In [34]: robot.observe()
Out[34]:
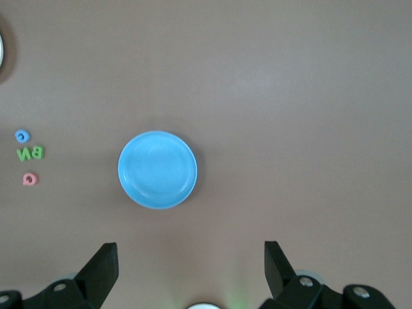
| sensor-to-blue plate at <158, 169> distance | 64.0 cm. |
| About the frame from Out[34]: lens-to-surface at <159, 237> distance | 67.8 cm. |
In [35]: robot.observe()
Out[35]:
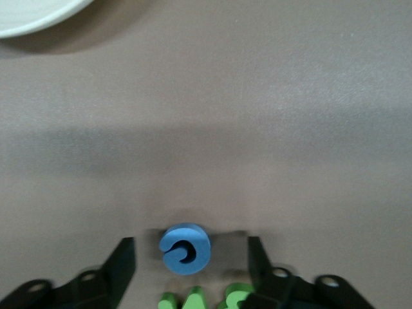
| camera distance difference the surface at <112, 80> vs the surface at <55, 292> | 4.8 cm. |
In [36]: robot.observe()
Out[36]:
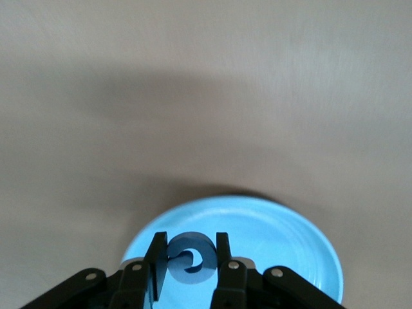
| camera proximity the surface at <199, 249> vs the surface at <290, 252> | The surface at <199, 249>. |
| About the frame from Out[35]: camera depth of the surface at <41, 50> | 15.4 cm. |
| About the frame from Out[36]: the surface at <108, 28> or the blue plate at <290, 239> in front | The surface at <108, 28>. |
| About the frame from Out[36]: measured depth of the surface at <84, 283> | 10.3 cm. |
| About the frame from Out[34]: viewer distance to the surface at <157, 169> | 64.0 cm. |
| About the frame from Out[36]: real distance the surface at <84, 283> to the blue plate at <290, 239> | 17.5 cm. |
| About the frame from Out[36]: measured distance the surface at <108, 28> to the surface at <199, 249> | 17.0 cm. |
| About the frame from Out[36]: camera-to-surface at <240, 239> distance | 22.6 cm. |
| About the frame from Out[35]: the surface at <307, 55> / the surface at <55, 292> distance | 17.6 cm. |
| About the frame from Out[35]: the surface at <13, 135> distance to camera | 16.1 cm. |
